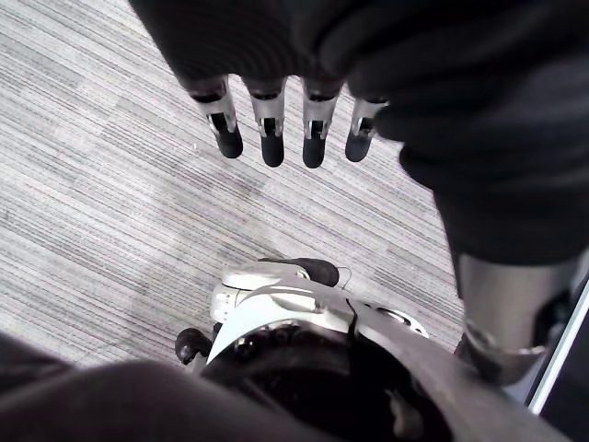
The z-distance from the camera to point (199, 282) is 0.557 m.
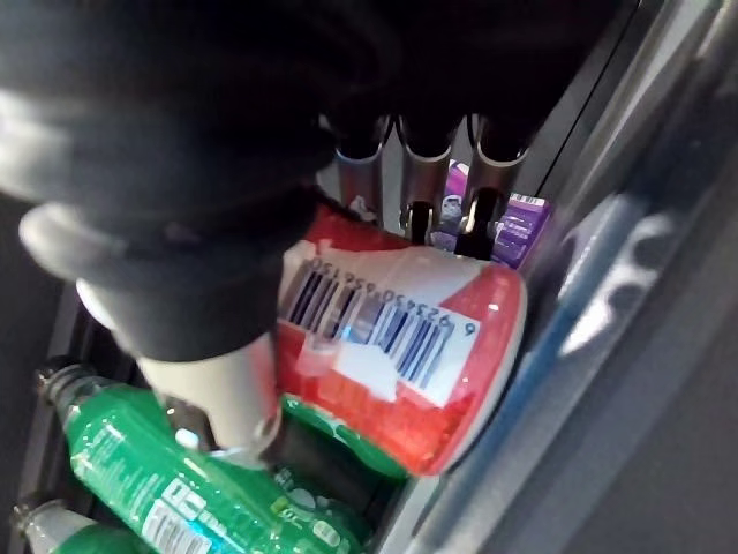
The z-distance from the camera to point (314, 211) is 0.067 m.
